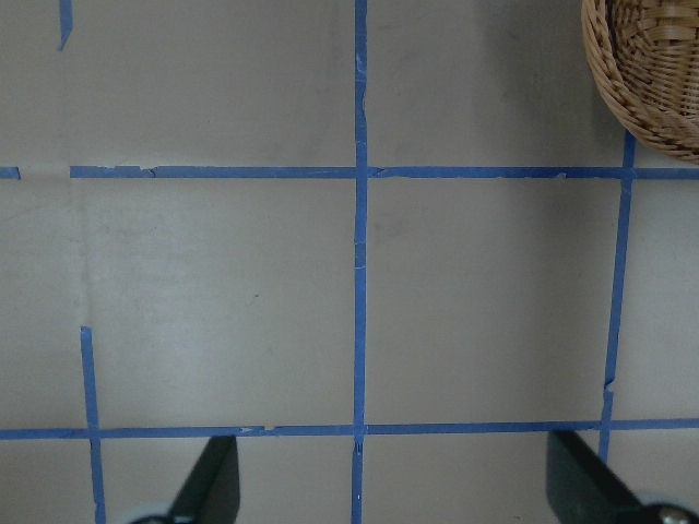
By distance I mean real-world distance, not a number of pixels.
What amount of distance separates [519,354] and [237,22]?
38.0cm

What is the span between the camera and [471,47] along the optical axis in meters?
0.43

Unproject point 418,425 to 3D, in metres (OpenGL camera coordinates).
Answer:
(0.063, -0.154, -0.478)

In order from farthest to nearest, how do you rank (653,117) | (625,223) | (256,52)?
(625,223), (256,52), (653,117)

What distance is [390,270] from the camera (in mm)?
454

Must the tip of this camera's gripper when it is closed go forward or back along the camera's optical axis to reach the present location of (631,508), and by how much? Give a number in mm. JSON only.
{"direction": "back", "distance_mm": 52}

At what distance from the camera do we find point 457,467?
0.49 m

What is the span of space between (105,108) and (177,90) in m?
0.06

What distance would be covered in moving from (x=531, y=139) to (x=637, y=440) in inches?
12.13

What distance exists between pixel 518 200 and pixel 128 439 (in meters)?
0.42

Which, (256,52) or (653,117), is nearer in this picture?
(653,117)

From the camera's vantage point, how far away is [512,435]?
48.3 centimetres

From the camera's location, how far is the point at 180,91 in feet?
1.39

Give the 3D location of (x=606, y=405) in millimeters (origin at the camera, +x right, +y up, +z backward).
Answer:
(242, -137, -482)

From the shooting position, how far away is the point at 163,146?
0.43 metres

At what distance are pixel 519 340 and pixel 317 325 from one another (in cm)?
18.6

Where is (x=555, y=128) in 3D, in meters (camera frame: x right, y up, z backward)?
(0.176, 0.116, -0.439)

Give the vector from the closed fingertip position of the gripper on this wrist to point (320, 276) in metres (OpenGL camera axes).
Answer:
(-0.040, 0.045, -0.292)

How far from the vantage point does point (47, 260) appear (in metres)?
0.44

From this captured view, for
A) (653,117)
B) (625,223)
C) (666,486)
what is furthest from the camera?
(666,486)

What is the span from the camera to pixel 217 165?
0.43 meters

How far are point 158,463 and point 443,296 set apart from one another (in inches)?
12.12

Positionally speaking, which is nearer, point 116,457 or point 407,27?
point 407,27

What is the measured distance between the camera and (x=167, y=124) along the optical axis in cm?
42.7

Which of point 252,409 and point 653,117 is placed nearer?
point 653,117

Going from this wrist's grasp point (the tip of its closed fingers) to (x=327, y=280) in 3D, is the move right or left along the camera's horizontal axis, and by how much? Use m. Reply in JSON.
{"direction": "left", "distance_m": 0.034}

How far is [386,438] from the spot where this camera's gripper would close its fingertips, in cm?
33.7
